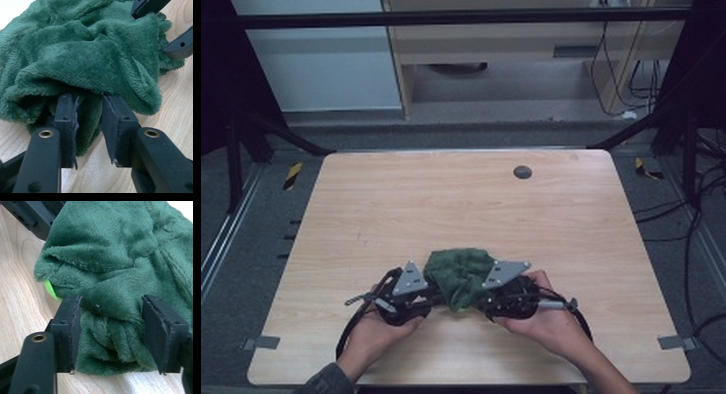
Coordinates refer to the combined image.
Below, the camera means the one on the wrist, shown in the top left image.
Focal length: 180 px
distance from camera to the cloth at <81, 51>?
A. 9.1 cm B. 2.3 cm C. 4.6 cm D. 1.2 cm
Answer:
A
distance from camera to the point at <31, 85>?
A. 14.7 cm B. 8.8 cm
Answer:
B
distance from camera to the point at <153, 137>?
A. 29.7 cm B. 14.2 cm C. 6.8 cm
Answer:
C
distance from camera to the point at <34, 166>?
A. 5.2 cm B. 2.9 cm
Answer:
A
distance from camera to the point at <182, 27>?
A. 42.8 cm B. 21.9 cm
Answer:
B
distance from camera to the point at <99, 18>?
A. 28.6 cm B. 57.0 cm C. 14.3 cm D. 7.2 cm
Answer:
C
